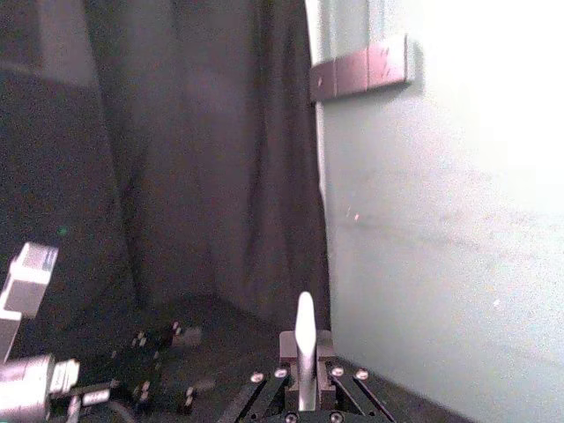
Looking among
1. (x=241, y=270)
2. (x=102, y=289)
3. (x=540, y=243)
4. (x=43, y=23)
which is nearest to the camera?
(x=540, y=243)

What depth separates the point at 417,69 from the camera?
71.1 cm

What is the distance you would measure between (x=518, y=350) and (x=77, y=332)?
875 mm

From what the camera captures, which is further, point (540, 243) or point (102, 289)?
point (102, 289)

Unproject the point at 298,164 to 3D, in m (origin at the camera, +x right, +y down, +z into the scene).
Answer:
(0.044, -0.124, 0.905)

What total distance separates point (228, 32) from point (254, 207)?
42.5 cm

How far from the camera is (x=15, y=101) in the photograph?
24.98 inches

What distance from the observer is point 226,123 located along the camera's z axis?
2.766ft

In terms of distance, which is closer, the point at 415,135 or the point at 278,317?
the point at 415,135

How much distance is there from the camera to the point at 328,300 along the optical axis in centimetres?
94.5

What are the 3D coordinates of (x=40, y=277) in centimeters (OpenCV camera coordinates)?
(-18.2, 4.9, 26.0)

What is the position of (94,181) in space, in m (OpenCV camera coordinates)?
(-0.389, -0.064, 0.719)

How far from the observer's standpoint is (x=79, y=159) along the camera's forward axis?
2.293 feet

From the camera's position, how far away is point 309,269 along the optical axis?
92.9 centimetres

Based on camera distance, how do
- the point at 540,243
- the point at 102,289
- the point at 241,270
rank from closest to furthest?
the point at 540,243, the point at 102,289, the point at 241,270

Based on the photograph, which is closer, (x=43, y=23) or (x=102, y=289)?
(x=43, y=23)

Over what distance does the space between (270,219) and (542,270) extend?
23.06 inches

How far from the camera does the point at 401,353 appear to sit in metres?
0.830

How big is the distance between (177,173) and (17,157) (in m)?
0.303

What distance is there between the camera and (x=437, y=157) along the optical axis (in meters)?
0.707

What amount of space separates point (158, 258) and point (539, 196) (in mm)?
784

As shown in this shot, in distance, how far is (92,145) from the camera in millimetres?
708

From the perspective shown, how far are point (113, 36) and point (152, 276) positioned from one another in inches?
20.82
